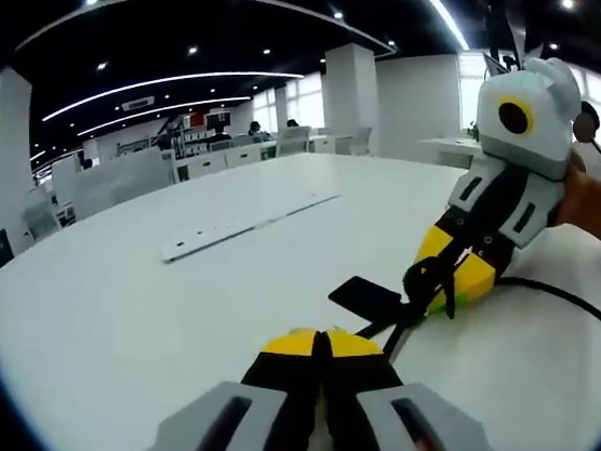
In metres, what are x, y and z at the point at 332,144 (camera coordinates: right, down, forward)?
(0.425, -1.104, 2.957)

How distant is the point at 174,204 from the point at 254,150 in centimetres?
202.7

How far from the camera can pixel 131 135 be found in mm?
4717

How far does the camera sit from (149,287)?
0.186m

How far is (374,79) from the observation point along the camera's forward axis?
3739 mm

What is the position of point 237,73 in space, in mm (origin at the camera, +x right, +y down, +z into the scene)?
(-1511, -3443, 4224)

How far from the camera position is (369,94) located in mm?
3747

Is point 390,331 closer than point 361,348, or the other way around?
point 361,348

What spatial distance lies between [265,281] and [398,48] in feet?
17.331

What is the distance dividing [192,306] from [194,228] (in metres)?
0.178

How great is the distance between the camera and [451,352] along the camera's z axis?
9.8 cm

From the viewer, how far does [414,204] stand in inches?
12.52

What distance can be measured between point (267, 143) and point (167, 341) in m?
2.677

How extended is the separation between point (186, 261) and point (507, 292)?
31.4 centimetres

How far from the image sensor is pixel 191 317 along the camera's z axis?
0.152 metres

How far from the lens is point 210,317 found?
0.152 meters

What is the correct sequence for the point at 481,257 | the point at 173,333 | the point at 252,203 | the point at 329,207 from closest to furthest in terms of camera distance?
the point at 481,257 → the point at 173,333 → the point at 329,207 → the point at 252,203

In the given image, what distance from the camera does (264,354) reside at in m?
0.078

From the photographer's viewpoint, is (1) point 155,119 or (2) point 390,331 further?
(1) point 155,119

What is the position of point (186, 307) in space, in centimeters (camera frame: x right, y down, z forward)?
(-9.4, 6.7, 16.2)

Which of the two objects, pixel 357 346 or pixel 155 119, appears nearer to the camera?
pixel 357 346

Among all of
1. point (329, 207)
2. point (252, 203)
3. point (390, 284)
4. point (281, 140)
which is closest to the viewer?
point (390, 284)

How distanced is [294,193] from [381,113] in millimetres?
5188
